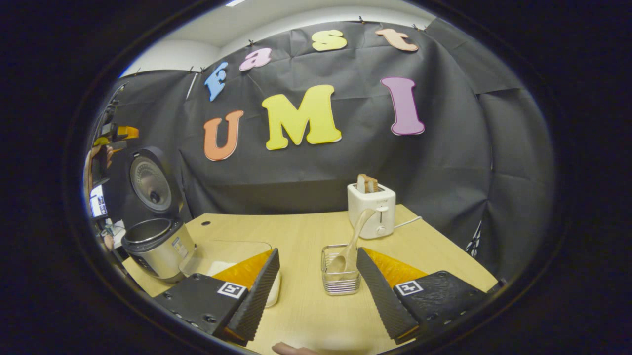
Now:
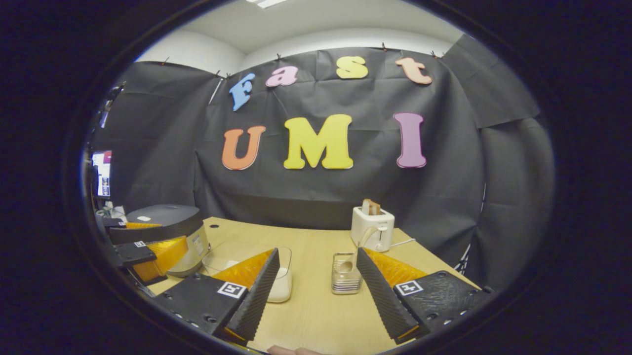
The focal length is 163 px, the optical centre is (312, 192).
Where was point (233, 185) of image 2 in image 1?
[219, 176]
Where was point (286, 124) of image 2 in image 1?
[264, 103]
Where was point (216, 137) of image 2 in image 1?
[196, 131]
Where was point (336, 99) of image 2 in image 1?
[315, 71]
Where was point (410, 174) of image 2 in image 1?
[407, 143]
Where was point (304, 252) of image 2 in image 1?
[297, 242]
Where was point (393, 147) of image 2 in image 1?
[384, 113]
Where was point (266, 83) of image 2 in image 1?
[240, 68]
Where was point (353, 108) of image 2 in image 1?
[334, 78]
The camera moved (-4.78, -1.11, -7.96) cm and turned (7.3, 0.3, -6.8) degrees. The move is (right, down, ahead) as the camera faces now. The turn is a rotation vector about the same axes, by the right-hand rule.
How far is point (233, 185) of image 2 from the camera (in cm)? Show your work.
Match in image 1: (219, 176)
Lens distortion: too large to triangulate
Depth by eye: about 90.2 cm
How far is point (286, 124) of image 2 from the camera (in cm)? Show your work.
Match in image 1: (264, 103)
Lens distortion: too large to triangulate
Depth by eye: about 82.0 cm
